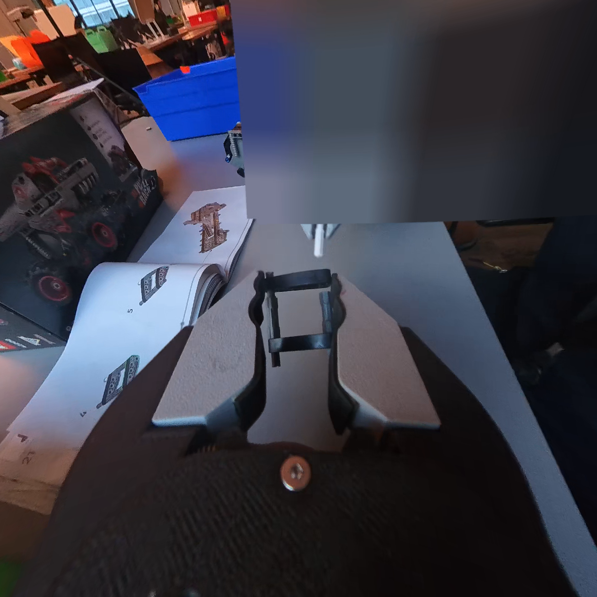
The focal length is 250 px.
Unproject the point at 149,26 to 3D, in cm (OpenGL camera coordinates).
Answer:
(-151.8, 275.9, -254.5)

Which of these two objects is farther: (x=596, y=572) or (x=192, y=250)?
(x=192, y=250)

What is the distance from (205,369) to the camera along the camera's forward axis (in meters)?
0.076

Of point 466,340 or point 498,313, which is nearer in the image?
point 466,340

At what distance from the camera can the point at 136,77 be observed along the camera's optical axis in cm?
246.0

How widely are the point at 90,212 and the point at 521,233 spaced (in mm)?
1657

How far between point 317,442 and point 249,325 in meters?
0.106

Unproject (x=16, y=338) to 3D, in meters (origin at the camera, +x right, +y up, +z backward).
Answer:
(-0.255, -0.036, -0.227)

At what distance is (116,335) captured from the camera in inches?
8.58

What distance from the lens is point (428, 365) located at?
0.255ft

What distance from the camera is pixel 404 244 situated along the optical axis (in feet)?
0.821

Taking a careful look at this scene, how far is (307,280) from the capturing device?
0.140 m

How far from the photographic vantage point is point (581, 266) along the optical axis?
0.728ft

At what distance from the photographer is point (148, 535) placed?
0.042 meters

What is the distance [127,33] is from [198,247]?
3.854 m

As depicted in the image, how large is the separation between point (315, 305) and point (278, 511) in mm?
181

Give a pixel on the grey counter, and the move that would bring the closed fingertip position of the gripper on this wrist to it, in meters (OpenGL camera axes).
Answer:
(404, 290), offset (0.091, -0.008, -0.064)

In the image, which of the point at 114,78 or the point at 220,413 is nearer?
the point at 220,413
